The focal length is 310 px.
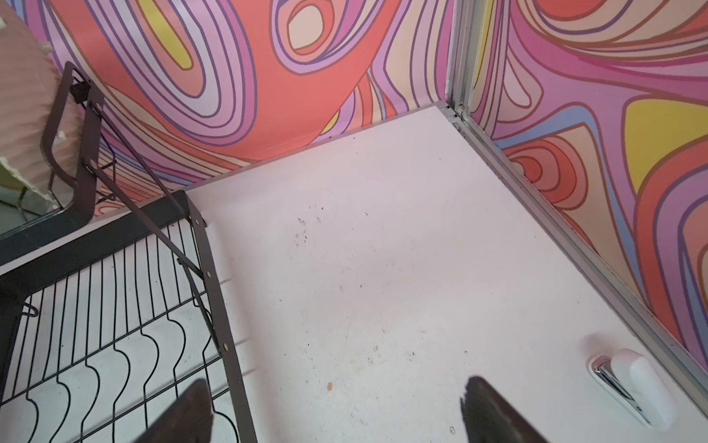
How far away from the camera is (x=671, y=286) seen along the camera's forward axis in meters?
0.36

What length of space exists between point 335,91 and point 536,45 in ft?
1.00

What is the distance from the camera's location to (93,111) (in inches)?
11.30

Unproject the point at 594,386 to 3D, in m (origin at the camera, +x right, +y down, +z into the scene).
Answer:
(0.229, 0.147, 0.321)

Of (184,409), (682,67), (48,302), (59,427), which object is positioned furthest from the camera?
(48,302)

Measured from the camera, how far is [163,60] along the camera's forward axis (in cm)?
45.0

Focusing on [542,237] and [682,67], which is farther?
[542,237]

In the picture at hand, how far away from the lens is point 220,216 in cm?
51.2

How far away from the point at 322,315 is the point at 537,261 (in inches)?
10.66

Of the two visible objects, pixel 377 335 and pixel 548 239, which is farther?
pixel 548 239

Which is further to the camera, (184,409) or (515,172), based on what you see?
(515,172)

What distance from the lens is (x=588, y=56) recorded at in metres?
0.37

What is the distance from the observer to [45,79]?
0.22 metres

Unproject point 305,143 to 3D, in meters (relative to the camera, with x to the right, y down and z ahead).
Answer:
(-0.099, -0.145, 0.613)

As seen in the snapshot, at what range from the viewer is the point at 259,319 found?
397mm

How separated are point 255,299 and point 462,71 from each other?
516 millimetres

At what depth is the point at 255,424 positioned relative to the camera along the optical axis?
328mm

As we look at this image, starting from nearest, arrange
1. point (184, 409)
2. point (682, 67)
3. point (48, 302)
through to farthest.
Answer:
point (184, 409) < point (682, 67) < point (48, 302)

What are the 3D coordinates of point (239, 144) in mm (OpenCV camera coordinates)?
(-218, -135, 576)

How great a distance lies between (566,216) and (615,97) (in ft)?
0.57

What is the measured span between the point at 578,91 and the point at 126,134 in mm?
661

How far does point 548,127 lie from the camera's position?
457 mm

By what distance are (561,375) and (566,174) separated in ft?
0.83
